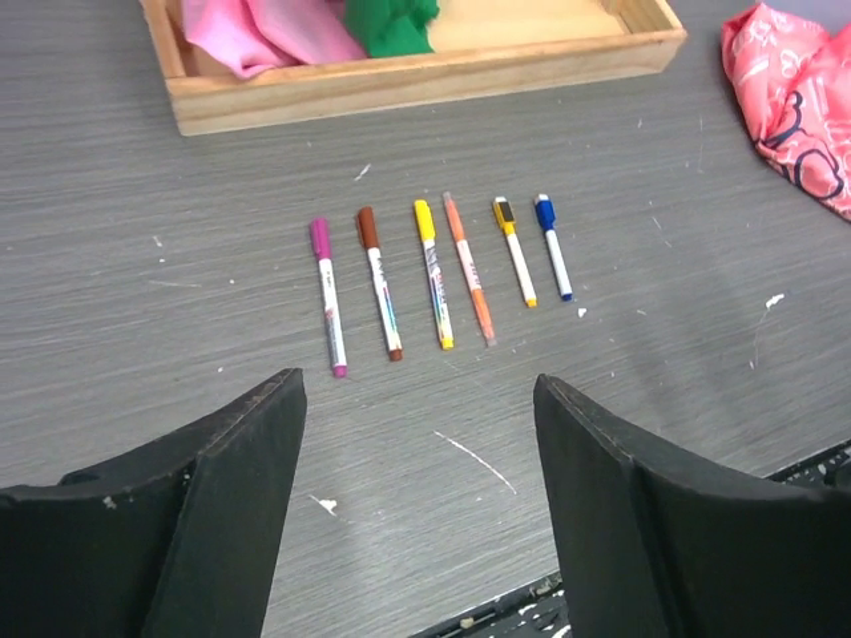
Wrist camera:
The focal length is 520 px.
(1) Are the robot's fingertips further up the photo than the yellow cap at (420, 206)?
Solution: no
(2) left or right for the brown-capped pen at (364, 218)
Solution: left
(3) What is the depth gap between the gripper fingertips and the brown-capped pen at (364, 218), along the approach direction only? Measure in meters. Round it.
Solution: 0.28 m
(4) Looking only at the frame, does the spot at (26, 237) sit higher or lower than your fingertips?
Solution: higher
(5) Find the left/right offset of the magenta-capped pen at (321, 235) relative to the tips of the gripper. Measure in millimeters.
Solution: left by 87 mm
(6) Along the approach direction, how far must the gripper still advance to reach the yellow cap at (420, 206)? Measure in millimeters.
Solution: 299 mm
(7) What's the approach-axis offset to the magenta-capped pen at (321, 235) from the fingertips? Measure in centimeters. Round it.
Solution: 25 cm
